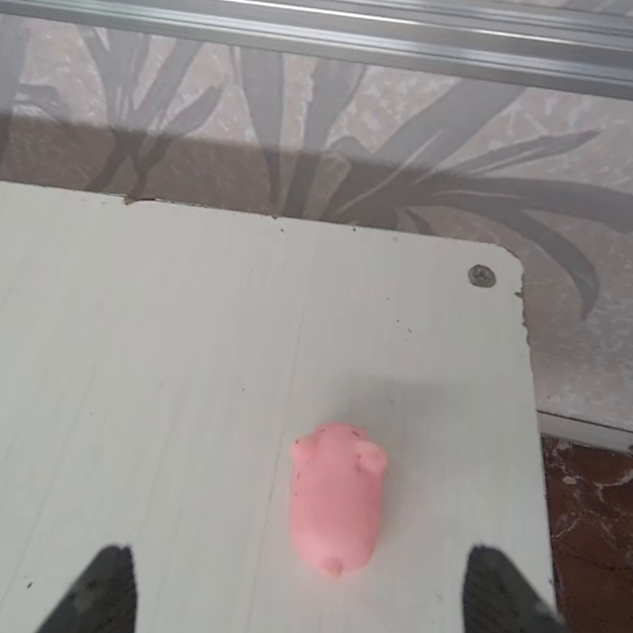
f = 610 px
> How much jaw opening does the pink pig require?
2.9 centimeters.
